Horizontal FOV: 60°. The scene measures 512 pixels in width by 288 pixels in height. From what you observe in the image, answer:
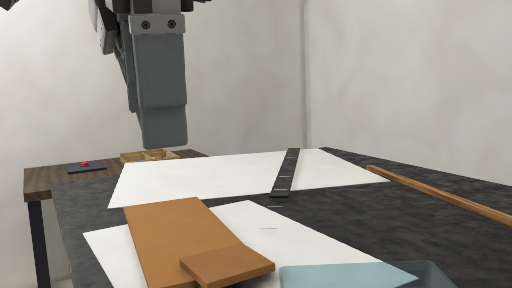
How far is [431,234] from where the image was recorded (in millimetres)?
1029

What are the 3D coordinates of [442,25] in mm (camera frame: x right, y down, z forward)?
(862, -548, 2069)

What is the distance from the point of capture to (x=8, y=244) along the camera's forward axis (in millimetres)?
2404

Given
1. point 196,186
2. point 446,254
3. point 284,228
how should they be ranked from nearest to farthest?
point 446,254, point 284,228, point 196,186

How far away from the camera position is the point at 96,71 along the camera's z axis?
2501 mm

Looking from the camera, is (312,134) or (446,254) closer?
(446,254)

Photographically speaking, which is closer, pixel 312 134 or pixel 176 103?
pixel 176 103

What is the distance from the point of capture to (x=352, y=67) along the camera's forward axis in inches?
105.01

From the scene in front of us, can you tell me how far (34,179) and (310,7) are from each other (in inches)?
77.86

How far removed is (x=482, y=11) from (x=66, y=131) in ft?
7.01

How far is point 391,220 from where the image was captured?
1.14 metres

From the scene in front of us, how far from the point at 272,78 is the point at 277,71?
6.1cm

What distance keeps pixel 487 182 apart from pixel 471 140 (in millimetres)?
594

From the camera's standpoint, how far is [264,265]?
824mm

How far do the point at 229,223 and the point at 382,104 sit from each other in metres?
1.58

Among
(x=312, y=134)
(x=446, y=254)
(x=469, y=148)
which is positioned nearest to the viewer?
(x=446, y=254)

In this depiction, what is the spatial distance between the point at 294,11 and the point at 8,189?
204.7 centimetres

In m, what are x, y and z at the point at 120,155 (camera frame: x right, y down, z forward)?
(-0.734, 0.062, 2.426)

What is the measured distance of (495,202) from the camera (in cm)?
124.6

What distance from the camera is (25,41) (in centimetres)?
232.6

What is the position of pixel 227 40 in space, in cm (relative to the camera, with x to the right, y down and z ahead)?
(-18.0, -65.5, 283.3)

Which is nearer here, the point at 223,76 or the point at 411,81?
the point at 411,81

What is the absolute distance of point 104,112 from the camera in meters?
2.55
